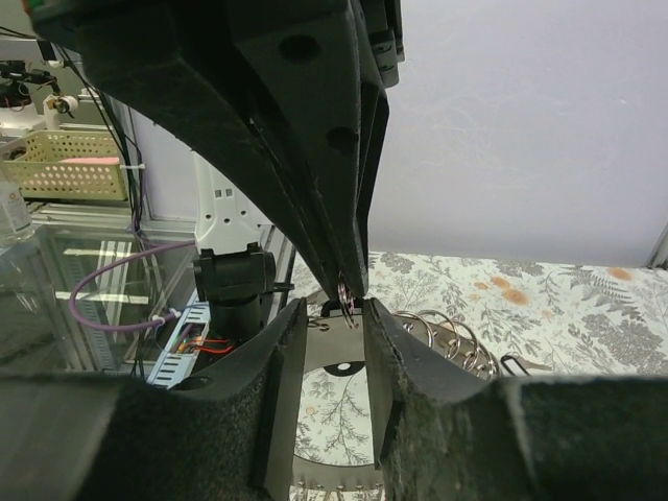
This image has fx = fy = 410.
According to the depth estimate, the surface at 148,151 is 71.9 centimeters from the camera.
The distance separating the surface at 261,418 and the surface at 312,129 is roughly 6.6 centimeters.
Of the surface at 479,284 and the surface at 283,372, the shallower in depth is the surface at 283,372.
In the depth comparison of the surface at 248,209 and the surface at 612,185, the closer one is the surface at 248,209.
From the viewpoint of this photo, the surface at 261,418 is 7.7 centimeters away.
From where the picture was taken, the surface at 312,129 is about 10.0 centimeters away.
